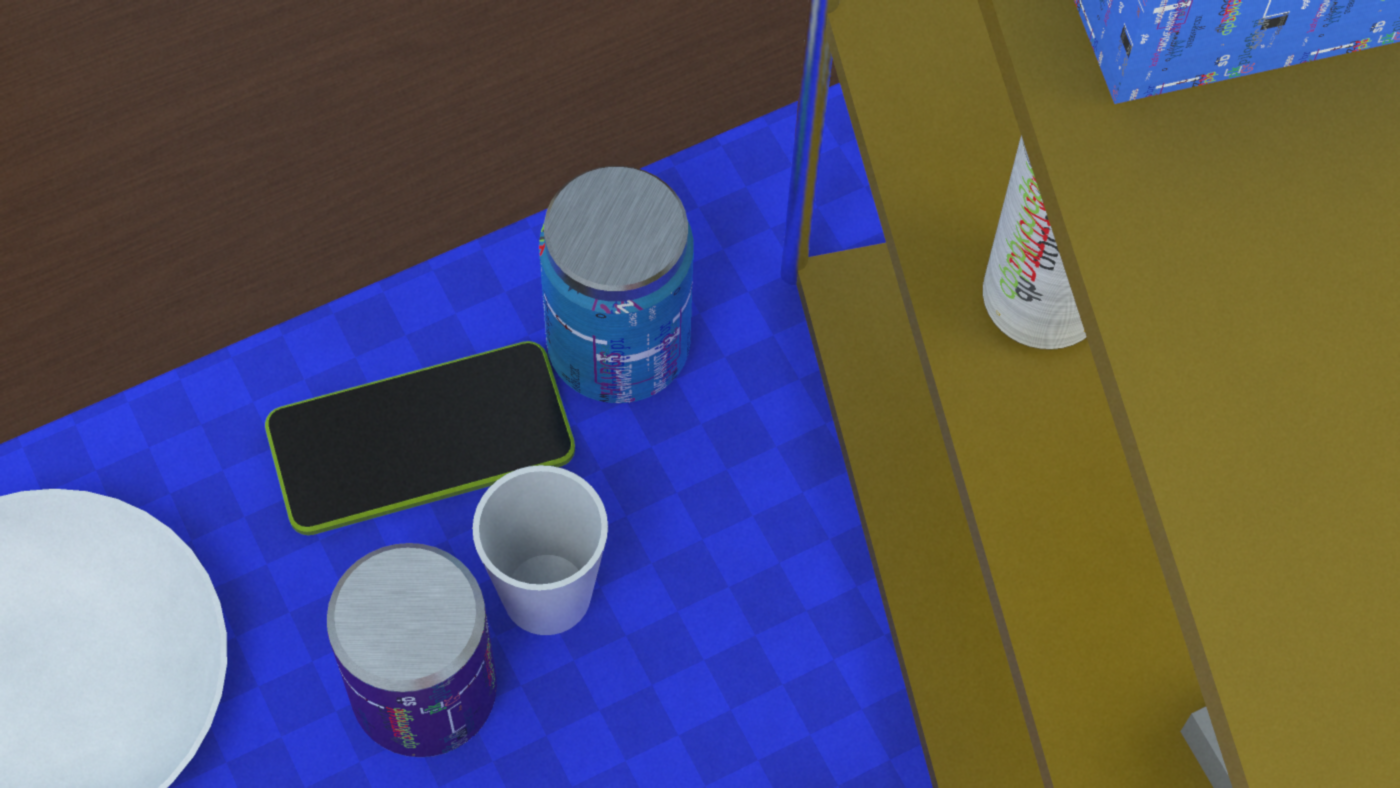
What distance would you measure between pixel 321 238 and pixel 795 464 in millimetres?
969

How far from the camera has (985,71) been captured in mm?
1124

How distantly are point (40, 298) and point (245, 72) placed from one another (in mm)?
282

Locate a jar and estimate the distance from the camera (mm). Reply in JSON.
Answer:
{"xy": [617, 283], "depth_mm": 1224}

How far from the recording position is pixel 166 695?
1.254 meters

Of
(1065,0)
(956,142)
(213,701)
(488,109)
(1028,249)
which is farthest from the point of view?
(488,109)

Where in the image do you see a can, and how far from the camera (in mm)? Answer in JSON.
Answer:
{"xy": [413, 649], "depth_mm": 1161}

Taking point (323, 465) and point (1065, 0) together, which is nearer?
point (1065, 0)

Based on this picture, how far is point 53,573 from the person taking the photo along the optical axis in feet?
4.200

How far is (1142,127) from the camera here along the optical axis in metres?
0.825

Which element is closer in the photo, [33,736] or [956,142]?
[956,142]

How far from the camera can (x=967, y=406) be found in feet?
3.452

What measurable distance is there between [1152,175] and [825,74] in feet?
1.264

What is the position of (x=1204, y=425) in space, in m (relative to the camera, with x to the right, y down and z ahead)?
(0.157, 0.010, 0.779)

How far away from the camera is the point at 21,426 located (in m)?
2.114

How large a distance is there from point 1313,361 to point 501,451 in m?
0.607

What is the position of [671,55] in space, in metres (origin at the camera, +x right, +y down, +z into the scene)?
(-0.026, -0.310, 2.287)

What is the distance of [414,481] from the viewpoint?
130.8 centimetres

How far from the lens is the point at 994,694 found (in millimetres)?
1256
